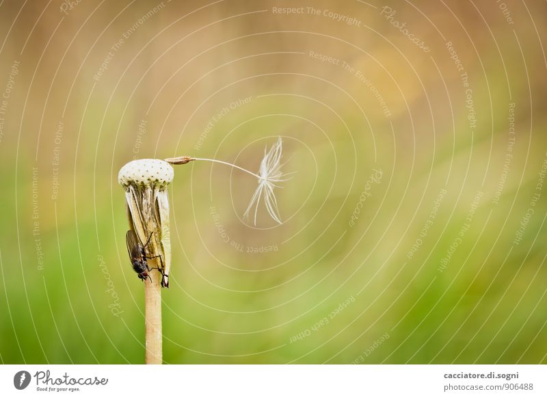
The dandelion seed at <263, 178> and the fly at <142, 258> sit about 2.1 centimetres from each other.
